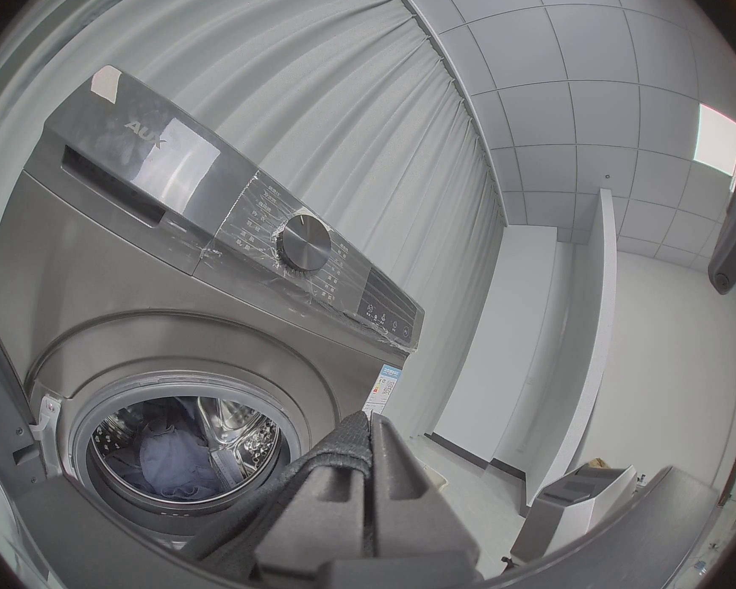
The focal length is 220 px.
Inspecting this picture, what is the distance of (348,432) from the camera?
68 millimetres

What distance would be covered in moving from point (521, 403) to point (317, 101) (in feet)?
9.548

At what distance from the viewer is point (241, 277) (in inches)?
7.47

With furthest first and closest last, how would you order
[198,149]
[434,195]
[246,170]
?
[434,195]
[246,170]
[198,149]

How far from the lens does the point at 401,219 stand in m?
1.156

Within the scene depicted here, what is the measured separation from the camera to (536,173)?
5.943 feet

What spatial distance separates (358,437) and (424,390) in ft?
6.249

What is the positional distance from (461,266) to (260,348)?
6.101 ft

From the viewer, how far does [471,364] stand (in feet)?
7.380

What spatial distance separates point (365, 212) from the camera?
975 mm

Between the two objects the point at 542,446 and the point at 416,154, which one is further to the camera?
the point at 542,446

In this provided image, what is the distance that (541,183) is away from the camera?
74.27 inches

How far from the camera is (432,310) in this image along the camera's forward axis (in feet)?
5.118

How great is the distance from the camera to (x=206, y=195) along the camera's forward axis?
152 mm

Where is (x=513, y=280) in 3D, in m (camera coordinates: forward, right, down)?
(2.394, 1.769, -0.172)

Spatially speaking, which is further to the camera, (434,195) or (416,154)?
(434,195)

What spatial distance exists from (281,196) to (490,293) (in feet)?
9.103

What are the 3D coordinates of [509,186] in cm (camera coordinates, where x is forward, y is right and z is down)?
(219.8, 167.9, -128.9)

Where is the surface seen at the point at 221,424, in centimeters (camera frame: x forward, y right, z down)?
(45.2, -38.1, 33.8)

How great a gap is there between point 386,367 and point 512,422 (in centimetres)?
242.3

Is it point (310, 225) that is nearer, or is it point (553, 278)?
point (310, 225)

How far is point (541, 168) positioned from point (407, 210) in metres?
1.861

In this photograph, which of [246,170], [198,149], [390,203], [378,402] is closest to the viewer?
[198,149]
